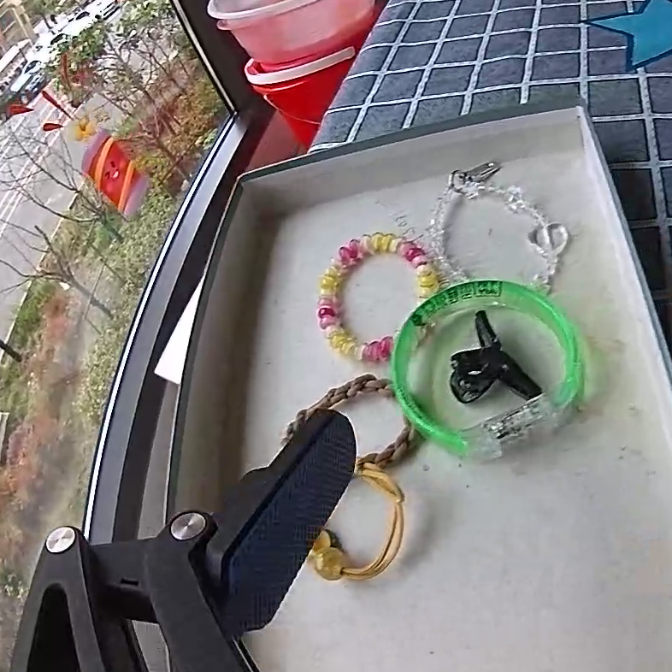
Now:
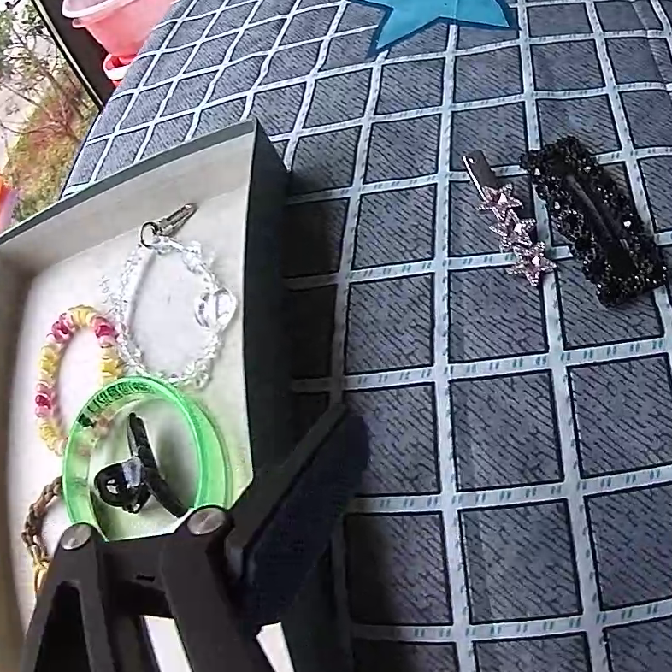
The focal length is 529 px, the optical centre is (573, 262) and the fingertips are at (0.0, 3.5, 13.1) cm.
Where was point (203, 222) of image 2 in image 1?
[514, 176]
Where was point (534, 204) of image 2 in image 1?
out of view
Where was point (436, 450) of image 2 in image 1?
out of view
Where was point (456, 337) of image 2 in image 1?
out of view
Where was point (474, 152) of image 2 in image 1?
out of view
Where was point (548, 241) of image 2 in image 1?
out of view
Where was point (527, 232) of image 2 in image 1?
out of view
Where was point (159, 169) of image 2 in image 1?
[474, 127]
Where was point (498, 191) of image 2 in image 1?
out of view
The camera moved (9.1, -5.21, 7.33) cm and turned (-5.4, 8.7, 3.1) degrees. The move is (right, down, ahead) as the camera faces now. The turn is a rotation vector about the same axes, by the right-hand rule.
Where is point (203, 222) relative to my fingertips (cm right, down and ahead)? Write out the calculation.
In image 1: (514, 176)
Lens distortion: too large to triangulate
Depth by eye ≈ 19.8 cm
Right of the camera ≈ -16.9 cm
Down from the camera ≈ -1.8 cm
From the fingertips = (right, down, depth) - fingertips = (-16.9, -1.8, 19.8) - (0.0, 3.5, 13.1) = (-16.9, -5.3, 6.7) cm
If I closed now, would that point be between the fingertips? no
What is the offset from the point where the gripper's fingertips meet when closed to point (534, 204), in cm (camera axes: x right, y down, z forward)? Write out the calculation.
In image 1: out of view, so can't triangulate
Depth by eye ≈ 20.7 cm
Right of the camera = (x - centre x) * depth / focal length = (534 - 573) * 20.7 / 529 = -1.5 cm
Down from the camera = (y - centre y) * depth / focal length = (204 - 262) * 20.7 / 529 = -2.3 cm
From the fingertips = (right, down, depth) - fingertips = (-1.5, -2.3, 20.7) - (0.0, 3.5, 13.1) = (-1.5, -5.8, 7.6) cm
If I closed now, would that point be between the fingertips? no
